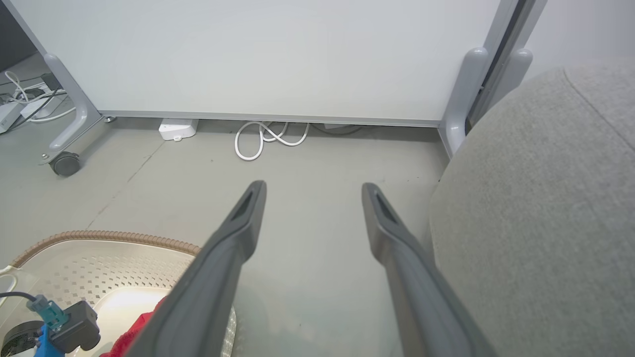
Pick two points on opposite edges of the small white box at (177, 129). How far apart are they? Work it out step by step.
Actual span ≈ 9.9 cm
Edges: (158, 129), (196, 130)
Apparent span = √((196 - 158)² + (130 - 129)²) = 38 px
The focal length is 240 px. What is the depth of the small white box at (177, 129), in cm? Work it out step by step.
Distance = focal length · actual span / apparent span = 240 · 9.9 / 38 = 62.5 cm
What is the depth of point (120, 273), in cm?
35.9
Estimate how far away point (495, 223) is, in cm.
18.5
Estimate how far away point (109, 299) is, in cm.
38.4
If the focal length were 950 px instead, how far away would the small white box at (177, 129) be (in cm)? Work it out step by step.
Distance = focal length · actual span / apparent span = 950 · 9.9 / 38 = 247.5 cm
